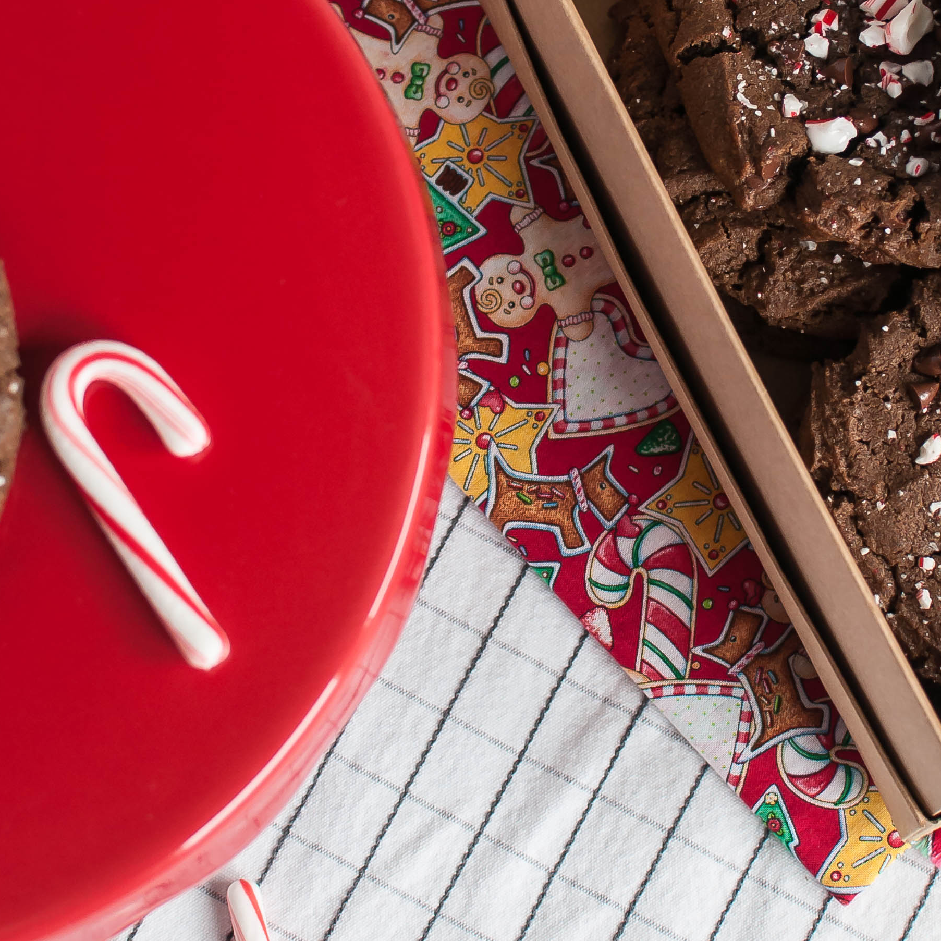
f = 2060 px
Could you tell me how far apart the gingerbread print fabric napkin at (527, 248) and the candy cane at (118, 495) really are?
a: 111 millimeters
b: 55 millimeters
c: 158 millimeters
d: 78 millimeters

c

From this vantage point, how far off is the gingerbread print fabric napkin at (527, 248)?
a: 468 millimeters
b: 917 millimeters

a

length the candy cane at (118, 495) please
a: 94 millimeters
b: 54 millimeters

b

